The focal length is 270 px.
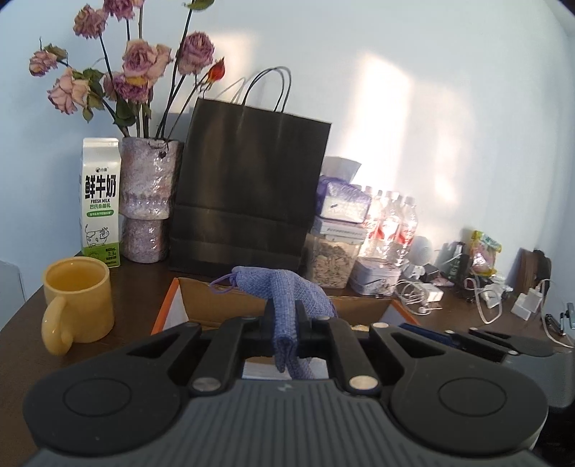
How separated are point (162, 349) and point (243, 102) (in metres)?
0.541

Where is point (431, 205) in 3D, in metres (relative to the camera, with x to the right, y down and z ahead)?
(0.423, -0.099, 0.693)

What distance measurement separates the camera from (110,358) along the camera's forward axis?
0.060 meters

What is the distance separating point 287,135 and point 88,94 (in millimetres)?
367

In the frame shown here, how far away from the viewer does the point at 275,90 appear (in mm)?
523

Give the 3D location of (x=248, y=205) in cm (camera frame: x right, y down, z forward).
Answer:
(-6.7, -6.3, 48.6)

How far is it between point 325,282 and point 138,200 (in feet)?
1.323

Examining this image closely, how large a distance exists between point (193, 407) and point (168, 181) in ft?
1.540

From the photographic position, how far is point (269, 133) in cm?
45.9

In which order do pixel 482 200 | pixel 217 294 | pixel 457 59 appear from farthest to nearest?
pixel 482 200, pixel 457 59, pixel 217 294

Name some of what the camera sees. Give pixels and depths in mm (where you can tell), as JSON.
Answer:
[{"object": "milk carton", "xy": [100, 201], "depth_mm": 375}, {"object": "tall black paper bag", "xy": [248, 187], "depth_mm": 478}, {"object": "open cardboard box", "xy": [219, 302], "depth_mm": 347}, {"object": "yellow mug", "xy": [77, 300], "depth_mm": 226}, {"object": "dark wooden tabletop", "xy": [144, 280], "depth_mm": 425}, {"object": "folded purple woven cloth pouch", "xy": [288, 291]}]

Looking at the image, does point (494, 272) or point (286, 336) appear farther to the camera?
point (494, 272)

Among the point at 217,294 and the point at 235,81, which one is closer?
the point at 217,294

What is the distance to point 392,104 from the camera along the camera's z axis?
0.576m

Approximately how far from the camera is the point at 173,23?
0.421m

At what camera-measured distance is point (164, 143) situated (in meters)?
0.412

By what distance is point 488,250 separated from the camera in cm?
77.0

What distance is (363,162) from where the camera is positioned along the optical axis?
0.613m
